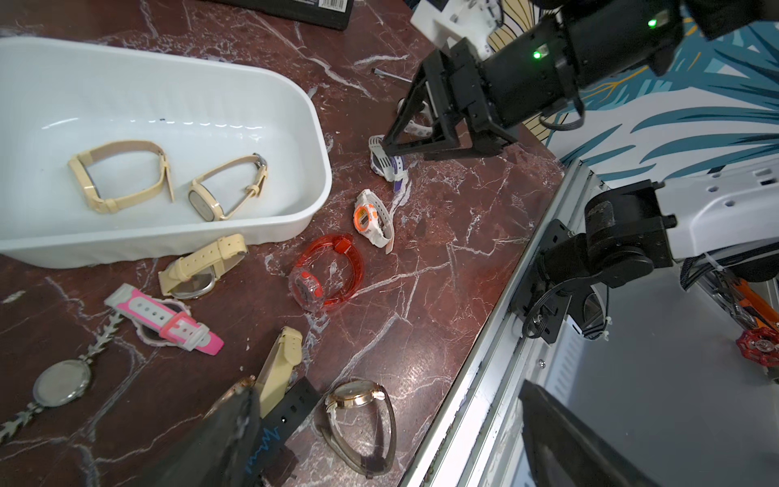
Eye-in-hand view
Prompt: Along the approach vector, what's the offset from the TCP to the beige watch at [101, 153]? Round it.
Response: 18 cm

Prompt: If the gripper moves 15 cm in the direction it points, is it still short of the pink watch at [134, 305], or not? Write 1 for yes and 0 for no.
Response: 0

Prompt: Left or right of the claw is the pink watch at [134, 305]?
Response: Left

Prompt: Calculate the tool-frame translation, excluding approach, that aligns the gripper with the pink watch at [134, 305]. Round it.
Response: Left 17 cm, down 3 cm

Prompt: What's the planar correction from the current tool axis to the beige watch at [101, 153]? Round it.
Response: Left 25 cm, up 5 cm

